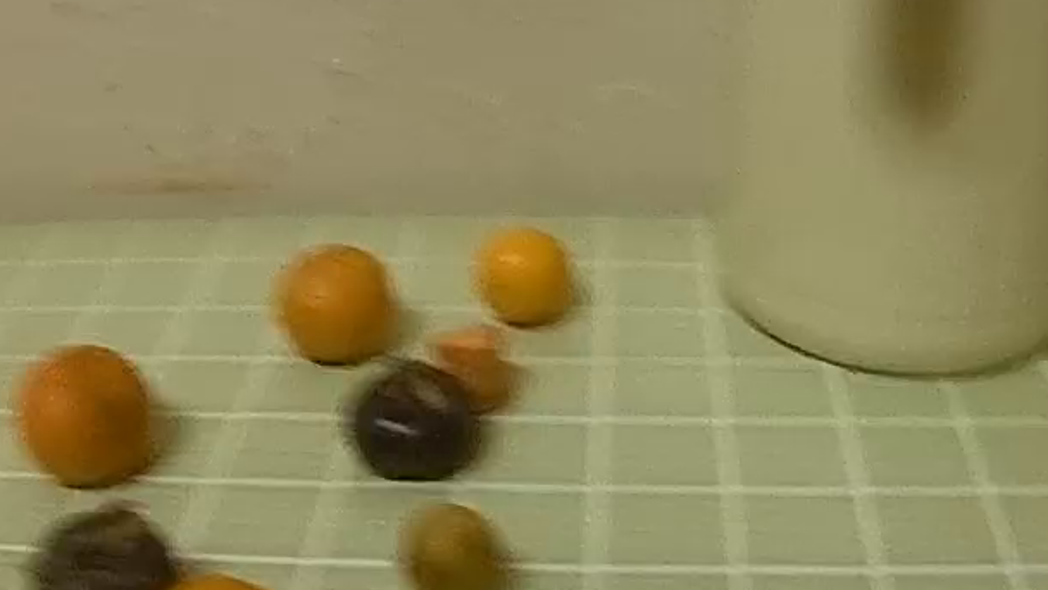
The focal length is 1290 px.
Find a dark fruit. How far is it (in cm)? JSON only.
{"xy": [100, 575], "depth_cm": 29.6}
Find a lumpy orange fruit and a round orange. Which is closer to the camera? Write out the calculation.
Lumpy orange fruit: at (330, 295), depth ≈ 40.1 cm
Round orange: at (81, 404), depth ≈ 34.8 cm
Comparison: 34.8 < 40.1
Closer: round orange
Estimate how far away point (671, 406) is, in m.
0.39
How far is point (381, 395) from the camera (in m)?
0.36
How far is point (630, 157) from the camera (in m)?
0.51
